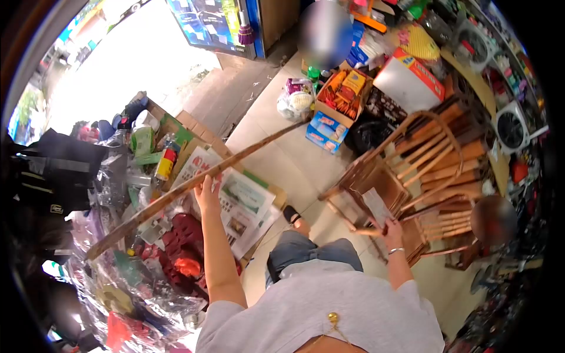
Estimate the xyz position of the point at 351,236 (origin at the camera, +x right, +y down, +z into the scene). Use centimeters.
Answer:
(56.6, 44.2, 124.8)

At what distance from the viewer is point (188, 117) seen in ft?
3.197

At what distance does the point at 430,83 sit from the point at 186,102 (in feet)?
8.314

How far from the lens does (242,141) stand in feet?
4.759

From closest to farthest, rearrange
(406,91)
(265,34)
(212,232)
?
(212,232), (406,91), (265,34)

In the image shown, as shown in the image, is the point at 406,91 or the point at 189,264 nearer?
the point at 189,264

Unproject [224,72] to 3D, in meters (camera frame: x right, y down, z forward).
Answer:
(-0.657, -1.316, 1.909)

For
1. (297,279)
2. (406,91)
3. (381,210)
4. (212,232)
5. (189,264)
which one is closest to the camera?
(297,279)

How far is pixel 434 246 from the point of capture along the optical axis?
3.636ft

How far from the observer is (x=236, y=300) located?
1.069 ft

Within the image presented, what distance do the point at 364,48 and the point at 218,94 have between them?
1.366 m

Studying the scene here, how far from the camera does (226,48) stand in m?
1.516

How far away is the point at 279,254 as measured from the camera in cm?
59.5

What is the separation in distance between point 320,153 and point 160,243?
1.250 meters

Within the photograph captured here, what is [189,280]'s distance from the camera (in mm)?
519

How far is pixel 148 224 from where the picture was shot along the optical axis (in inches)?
21.09

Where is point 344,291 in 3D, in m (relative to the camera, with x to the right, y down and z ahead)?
(0.106, 0.181, 0.233)

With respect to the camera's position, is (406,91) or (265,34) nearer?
(406,91)

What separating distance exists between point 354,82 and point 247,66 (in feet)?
3.991

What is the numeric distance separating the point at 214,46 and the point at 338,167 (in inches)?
72.83

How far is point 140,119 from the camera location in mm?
569

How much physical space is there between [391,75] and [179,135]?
1.187 metres
